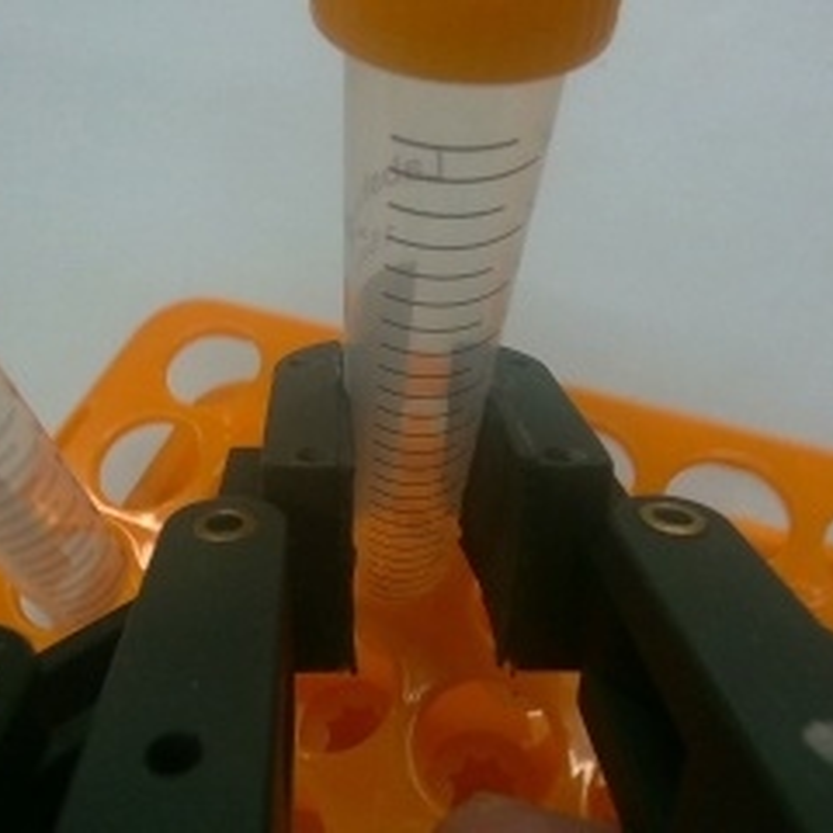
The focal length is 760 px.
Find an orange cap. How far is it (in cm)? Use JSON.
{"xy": [477, 43], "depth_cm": 5.2}
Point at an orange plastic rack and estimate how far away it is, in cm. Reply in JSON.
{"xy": [428, 730], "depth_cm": 10.0}
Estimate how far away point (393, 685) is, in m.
0.10
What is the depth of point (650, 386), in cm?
18.4
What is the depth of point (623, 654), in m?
0.07
